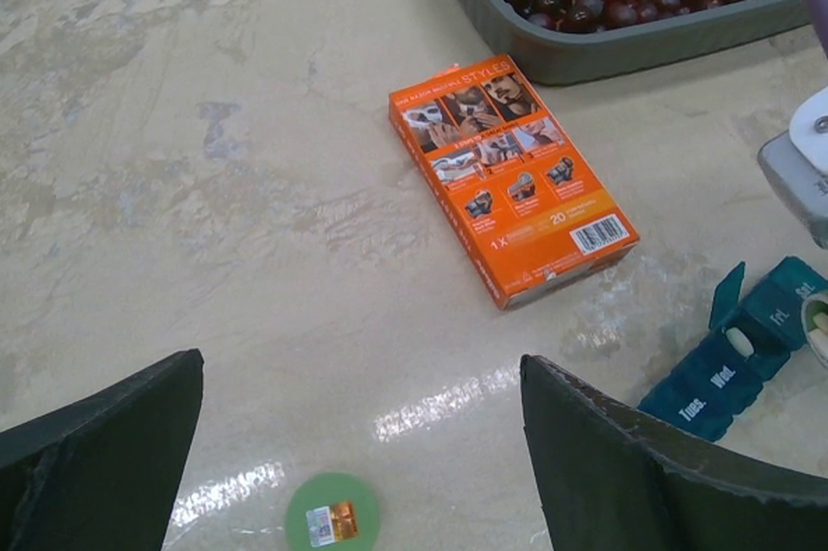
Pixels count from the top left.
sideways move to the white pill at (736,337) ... 22.2 cm to the right
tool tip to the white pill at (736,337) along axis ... 11.0 cm
